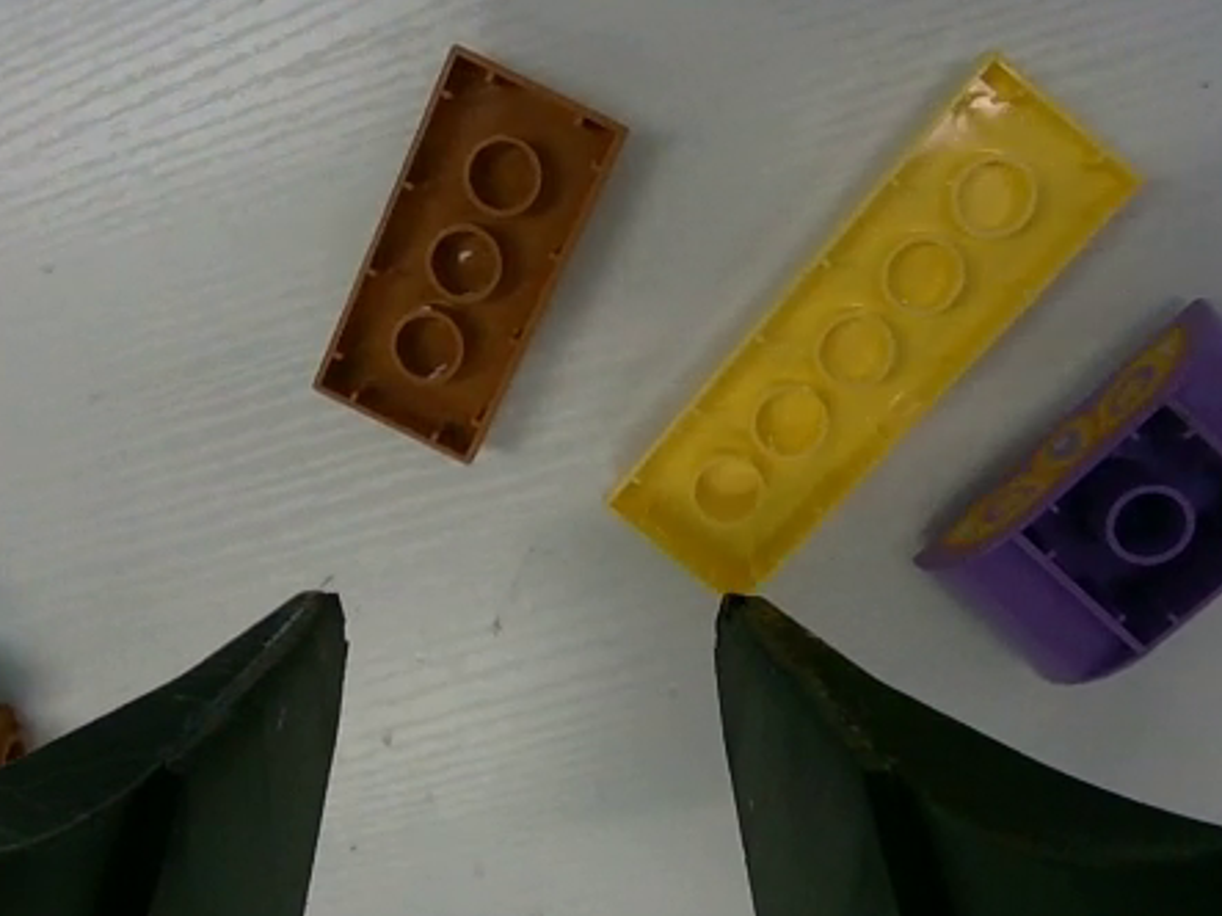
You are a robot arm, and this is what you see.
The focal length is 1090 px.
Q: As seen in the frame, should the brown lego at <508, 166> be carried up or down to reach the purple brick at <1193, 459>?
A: down
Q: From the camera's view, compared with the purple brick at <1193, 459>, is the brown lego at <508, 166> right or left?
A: left
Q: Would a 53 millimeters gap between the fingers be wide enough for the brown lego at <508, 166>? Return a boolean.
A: true
